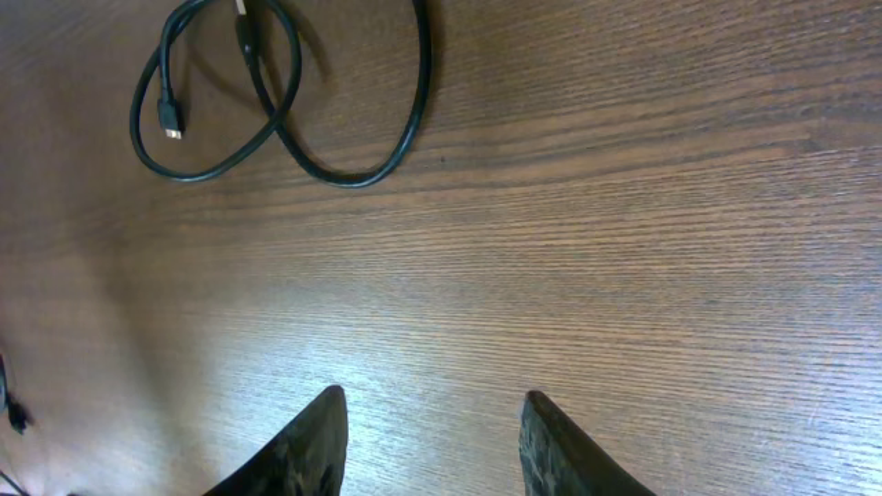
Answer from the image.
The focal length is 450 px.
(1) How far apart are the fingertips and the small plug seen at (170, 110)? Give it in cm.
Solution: It's 31.4 centimeters.
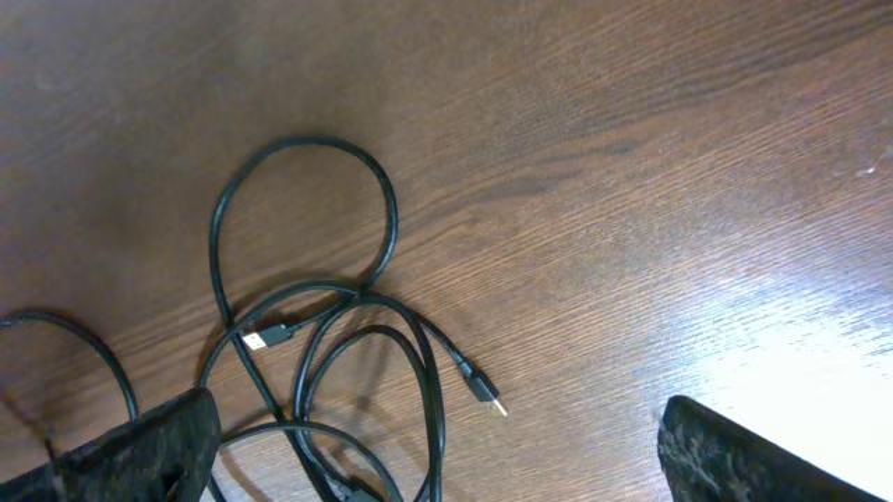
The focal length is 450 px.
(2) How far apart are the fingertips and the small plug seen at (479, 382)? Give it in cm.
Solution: It's 18.3 centimeters.
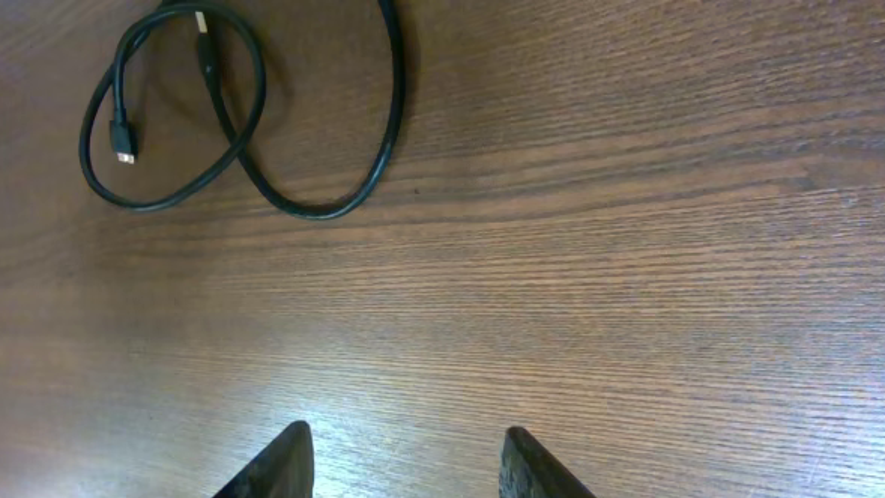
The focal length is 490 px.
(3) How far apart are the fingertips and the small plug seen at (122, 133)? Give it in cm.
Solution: It's 31.3 centimeters.
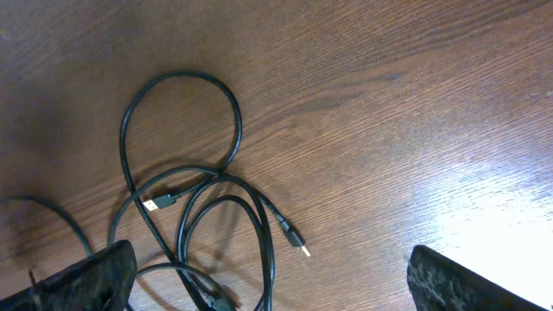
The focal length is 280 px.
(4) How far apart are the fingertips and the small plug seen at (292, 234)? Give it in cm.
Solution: It's 17.4 centimeters.
